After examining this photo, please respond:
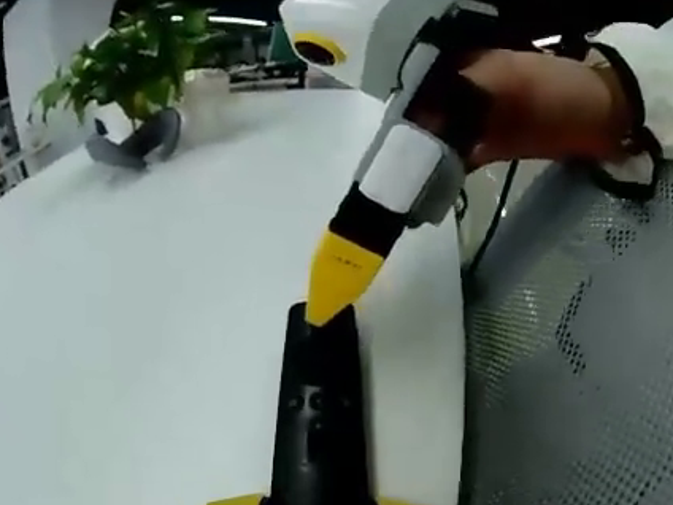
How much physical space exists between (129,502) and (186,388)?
66mm

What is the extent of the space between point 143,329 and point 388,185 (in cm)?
16.7

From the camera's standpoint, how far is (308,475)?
0.092 m

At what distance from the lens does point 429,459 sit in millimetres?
118

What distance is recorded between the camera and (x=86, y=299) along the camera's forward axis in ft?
0.676

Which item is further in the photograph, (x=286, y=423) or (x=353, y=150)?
(x=353, y=150)

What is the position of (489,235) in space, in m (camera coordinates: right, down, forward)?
(0.109, -0.016, 0.224)

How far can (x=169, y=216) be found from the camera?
0.310 m

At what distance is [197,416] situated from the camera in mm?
134

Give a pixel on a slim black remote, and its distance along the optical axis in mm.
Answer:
[323,415], 110 mm

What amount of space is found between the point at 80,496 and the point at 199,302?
0.456 feet

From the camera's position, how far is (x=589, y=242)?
0.488ft

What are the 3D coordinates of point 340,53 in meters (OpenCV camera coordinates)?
(0.003, -0.094, 0.136)

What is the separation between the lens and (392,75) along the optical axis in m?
0.136

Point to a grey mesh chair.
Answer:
(640, 399)

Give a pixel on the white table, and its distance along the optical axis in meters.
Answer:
(86,335), 0.175 meters

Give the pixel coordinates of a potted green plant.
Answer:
[126,65]

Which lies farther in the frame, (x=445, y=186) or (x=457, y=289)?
(x=457, y=289)

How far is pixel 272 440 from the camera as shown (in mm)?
127

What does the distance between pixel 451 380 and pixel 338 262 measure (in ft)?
0.277

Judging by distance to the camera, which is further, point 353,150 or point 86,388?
point 353,150
